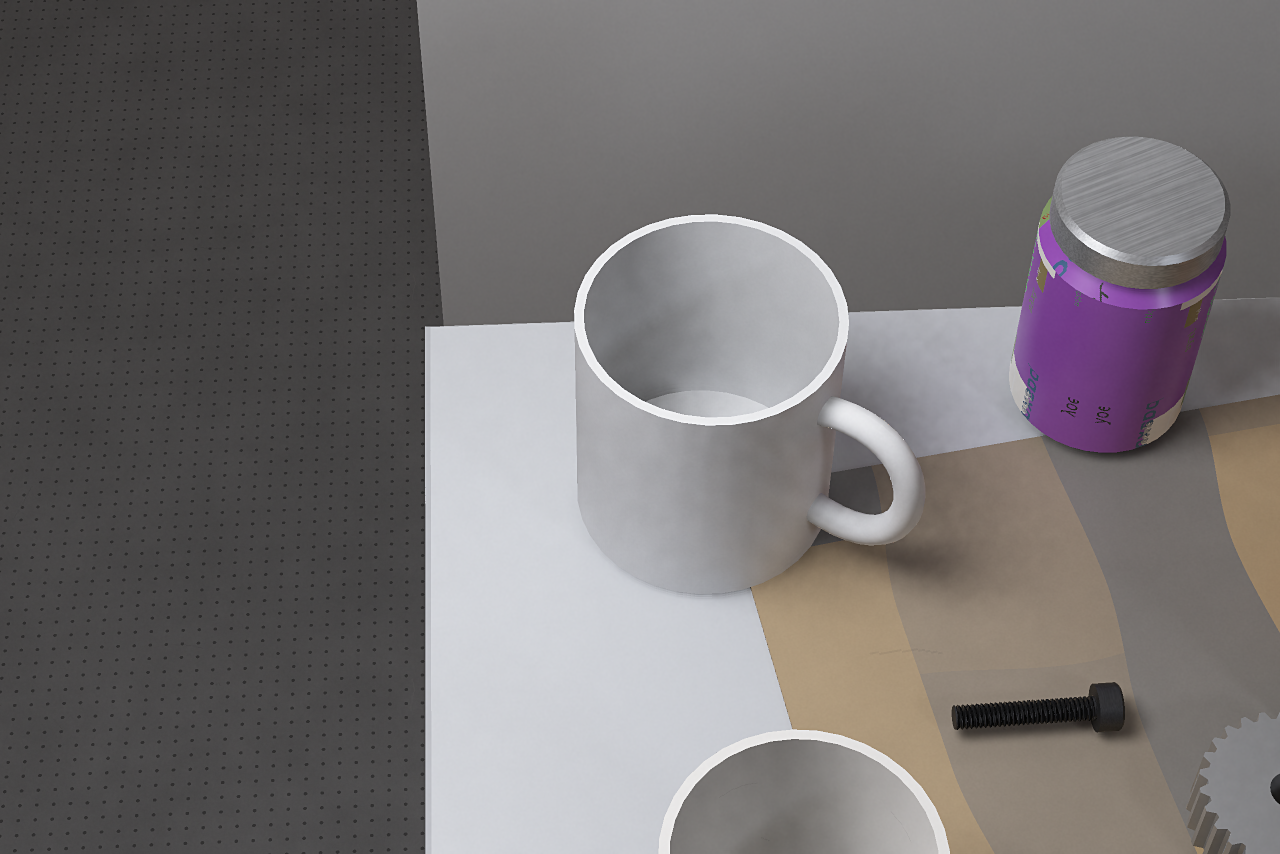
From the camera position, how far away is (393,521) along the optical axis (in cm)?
163.8

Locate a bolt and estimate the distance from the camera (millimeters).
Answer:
(1091,707), 771 millimeters

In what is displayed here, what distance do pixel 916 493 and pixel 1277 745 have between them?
133mm

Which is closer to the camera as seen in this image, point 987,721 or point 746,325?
point 987,721

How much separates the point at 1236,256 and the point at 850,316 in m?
0.49

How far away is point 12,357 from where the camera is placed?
5.642ft

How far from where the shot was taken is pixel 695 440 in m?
0.74

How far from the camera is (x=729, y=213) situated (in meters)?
1.26

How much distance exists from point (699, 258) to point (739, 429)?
83 millimetres

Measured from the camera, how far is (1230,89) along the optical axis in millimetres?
1207

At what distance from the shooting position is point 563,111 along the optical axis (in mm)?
1195

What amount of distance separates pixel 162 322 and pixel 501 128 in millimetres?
606

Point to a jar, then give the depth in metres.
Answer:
(1119, 293), 0.777 metres

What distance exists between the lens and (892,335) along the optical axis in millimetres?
877

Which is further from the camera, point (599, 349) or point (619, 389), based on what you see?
point (599, 349)

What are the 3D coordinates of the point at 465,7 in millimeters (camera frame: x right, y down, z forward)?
(-80, -193, 1138)

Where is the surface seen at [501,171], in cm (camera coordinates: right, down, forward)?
(-6.9, -12.7, 122.6)

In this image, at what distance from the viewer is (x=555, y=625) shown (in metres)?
0.80
